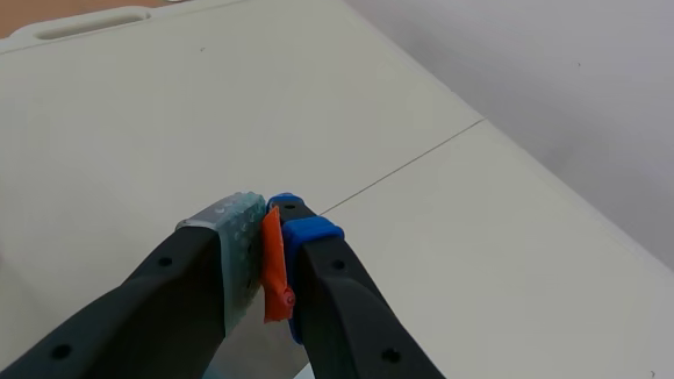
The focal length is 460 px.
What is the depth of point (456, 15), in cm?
56.8
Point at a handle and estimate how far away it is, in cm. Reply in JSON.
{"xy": [91, 22], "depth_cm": 41.1}
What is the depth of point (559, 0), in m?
0.477
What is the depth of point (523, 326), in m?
0.316
